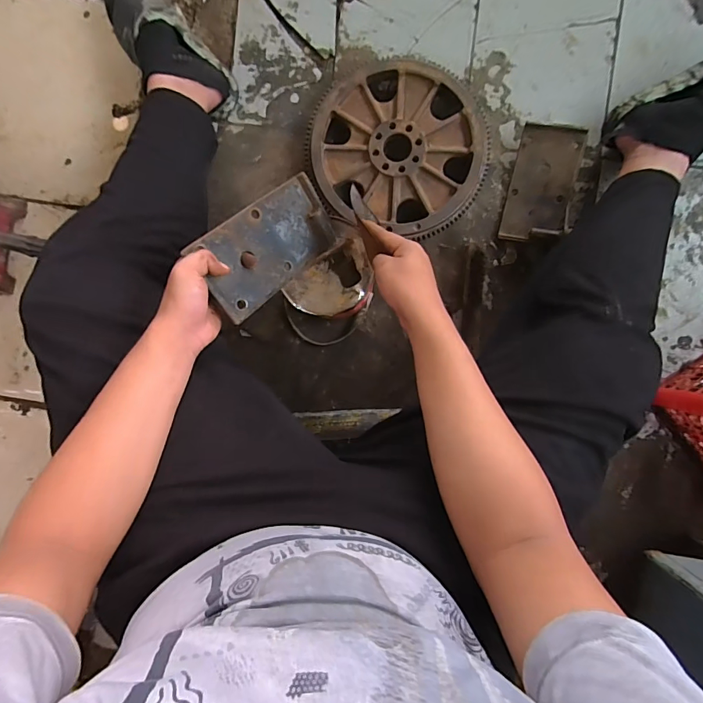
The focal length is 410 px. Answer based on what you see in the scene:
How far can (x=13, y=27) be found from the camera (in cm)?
75.2

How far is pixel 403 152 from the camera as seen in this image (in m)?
0.711

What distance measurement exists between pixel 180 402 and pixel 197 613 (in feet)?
0.730

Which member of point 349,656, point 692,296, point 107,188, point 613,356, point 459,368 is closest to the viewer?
point 349,656

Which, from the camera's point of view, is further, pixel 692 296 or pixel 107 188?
pixel 692 296

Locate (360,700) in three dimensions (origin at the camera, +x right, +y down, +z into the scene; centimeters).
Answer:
(0.5, 19.7, 22.9)

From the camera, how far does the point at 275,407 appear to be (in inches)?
20.14

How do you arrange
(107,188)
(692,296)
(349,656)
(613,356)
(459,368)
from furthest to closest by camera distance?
(692,296), (107,188), (613,356), (459,368), (349,656)

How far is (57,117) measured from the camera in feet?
2.530

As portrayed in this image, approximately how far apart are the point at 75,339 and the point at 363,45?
0.684m

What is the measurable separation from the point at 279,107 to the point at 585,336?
0.647 meters

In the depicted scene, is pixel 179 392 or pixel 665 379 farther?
pixel 665 379

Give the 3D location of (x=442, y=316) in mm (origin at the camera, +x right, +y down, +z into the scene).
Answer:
(99, -38, 452)

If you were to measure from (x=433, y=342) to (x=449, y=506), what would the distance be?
17.2 centimetres

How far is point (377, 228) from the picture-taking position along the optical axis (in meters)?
0.508

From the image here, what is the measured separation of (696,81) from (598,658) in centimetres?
77.8

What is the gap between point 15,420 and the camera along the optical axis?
82.7 centimetres

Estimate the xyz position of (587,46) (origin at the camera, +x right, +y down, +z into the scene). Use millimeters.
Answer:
(401, -518, 708)

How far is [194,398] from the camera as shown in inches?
18.64

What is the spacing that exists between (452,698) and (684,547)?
69.2 cm

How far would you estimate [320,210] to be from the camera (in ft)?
1.818

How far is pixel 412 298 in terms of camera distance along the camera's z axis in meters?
0.456
